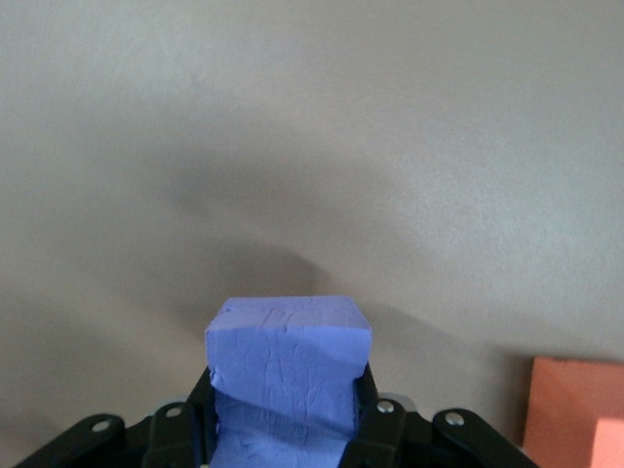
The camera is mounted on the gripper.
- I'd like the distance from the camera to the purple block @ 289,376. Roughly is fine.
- Relative to the camera, the purple block @ 289,376 sits at a depth of 15 cm.
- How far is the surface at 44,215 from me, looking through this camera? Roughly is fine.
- The image puts the surface at 44,215 at a depth of 25 cm.
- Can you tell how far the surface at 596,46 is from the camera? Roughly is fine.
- By my estimate, the surface at 596,46 is 19 cm from the camera.
